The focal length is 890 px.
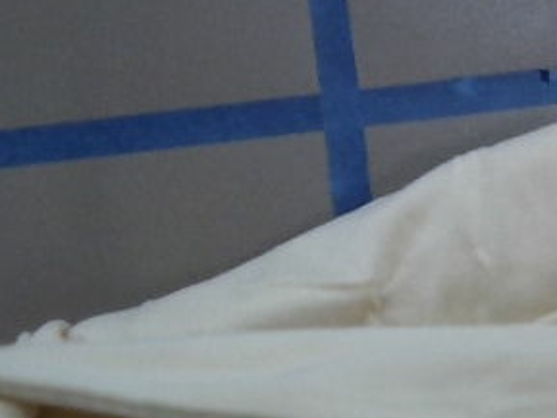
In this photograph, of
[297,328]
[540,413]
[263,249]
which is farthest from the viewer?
[263,249]

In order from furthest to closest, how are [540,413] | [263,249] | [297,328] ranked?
[263,249] → [297,328] → [540,413]

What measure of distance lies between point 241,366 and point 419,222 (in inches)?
2.41

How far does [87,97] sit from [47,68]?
0.044 feet

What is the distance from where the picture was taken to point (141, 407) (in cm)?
15.2

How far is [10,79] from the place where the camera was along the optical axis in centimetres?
23.7

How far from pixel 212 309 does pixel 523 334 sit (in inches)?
2.93

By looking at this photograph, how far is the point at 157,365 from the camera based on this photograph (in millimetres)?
160

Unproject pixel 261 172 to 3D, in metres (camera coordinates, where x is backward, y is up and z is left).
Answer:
(-0.223, 0.009, 0.004)

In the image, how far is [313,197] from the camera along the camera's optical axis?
0.721 feet

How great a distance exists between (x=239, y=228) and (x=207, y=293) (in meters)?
0.021

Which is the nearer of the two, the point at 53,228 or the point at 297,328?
the point at 297,328

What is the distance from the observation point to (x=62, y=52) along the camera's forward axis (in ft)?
0.779

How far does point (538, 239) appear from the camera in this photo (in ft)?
0.640

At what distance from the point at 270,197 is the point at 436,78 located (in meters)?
0.052

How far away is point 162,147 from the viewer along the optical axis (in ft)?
0.747

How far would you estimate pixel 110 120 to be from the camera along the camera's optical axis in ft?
0.759

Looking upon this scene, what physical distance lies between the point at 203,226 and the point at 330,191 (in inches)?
1.26

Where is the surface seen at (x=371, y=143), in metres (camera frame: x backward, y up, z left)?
(-0.222, 0.016, -0.023)

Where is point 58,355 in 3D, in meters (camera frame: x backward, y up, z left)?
(-0.159, -0.026, 0.038)

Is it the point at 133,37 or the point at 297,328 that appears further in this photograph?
the point at 133,37

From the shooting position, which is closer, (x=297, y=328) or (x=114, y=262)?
(x=297, y=328)

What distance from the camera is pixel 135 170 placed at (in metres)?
0.227
